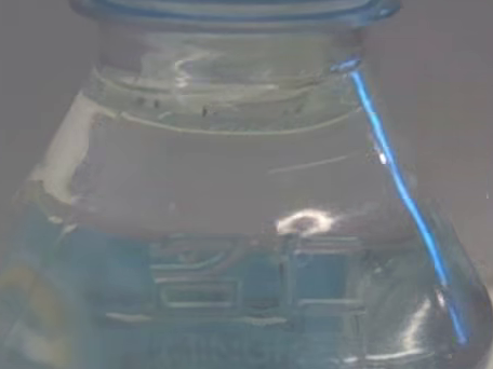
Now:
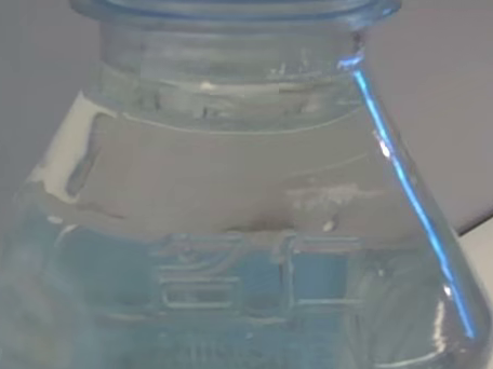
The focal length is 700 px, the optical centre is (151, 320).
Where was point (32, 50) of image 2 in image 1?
out of view
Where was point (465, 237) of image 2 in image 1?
out of view
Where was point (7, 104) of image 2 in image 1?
out of view
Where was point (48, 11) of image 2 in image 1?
out of view
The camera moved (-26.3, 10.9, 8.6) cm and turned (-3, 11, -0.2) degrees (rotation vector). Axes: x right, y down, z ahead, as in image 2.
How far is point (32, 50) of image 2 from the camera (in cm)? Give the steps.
In image 1: out of view, so can't triangulate
Estimated depth ≈ 19.0 cm
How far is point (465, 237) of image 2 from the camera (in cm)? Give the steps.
In image 1: out of view, so can't triangulate
Estimated depth ≈ 42.6 cm
